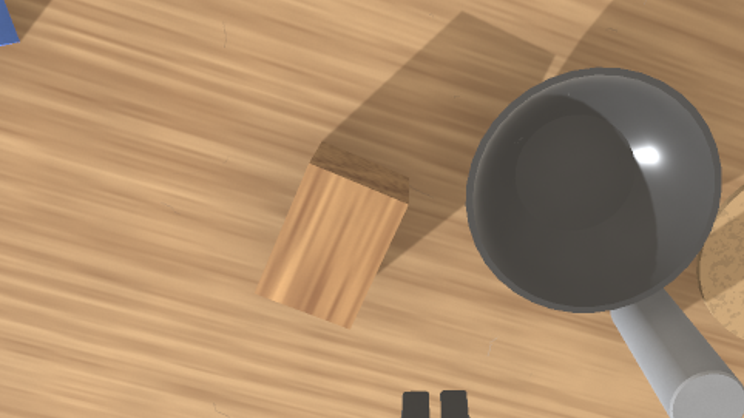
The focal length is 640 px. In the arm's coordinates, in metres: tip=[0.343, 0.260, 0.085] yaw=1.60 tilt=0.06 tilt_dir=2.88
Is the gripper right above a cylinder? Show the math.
Cylinder: pixel (681, 366)
Spot straight below the gripper: (425, 204)
Offset right in the picture ≈ 0.098 m
Offset up in the picture ≈ -0.045 m
Picture right, in the arm's axes = (cos(yaw), sin(yaw)) = (cos(1.60), sin(1.60)) = (-0.029, 1.000)
Picture up, in the arm's axes = (-sin(yaw), cos(yaw)) = (-1.000, -0.029)
Move = offset right * picture right + offset up * picture up = 0.098 * (-0.029, 1.000) + (-0.045) * (-1.000, -0.029) = (0.042, 0.099) m
Goal = tip + move = (0.343, 0.260) + (0.042, 0.099) = (0.385, 0.359) m
Distance to move = sqrt(0.042^2 + 0.099^2) = 0.108 m
Lined up (within 0.02 m)? 0.108 >= 0.02, so no
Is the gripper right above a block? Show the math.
Block: pixel (335, 235)
Spot straight below the gripper: (425, 204)
Offset right in the picture ≈ -0.037 m
Offset up in the picture ≈ 0.001 m
Picture right, in the arm's axes = (cos(yaw), sin(yaw)) = (cos(1.60), sin(1.60)) = (-0.029, 1.000)
Picture up, in the arm's axes = (-sin(yaw), cos(yaw)) = (-1.000, -0.029)
Move = offset right * picture right + offset up * picture up = -0.037 * (-0.029, 1.000) + 0.001 * (-1.000, -0.029) = (0.000, -0.037) m
Goal = tip + move = (0.343, 0.260) + (0.000, -0.037) = (0.343, 0.223) m
Distance to move = sqrt(0.000^2 + (-0.037)^2) = 0.037 m
Lined up (within 0.02 m)? 0.037 >= 0.02, so no
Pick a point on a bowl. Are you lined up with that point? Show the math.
Bowl: pixel (593, 190)
Spot straight below the gripper: (425, 204)
Offset right in the picture ≈ 0.079 m
Offset up in the picture ≈ 0.006 m
Picture right, in the arm's axes = (cos(yaw), sin(yaw)) = (cos(1.60), sin(1.60)) = (-0.029, 1.000)
Picture up, in the arm's axes = (-sin(yaw), cos(yaw)) = (-1.000, -0.029)
Move = offset right * picture right + offset up * picture up = 0.079 * (-0.029, 1.000) + 0.006 * (-1.000, -0.029) = (-0.008, 0.079) m
Goal = tip + move = (0.343, 0.260) + (-0.008, 0.079) = (0.335, 0.339) m
Distance to move = sqrt((-0.008)^2 + 0.079^2) = 0.079 m
Lined up (within 0.02 m)? 0.079 >= 0.02, so no
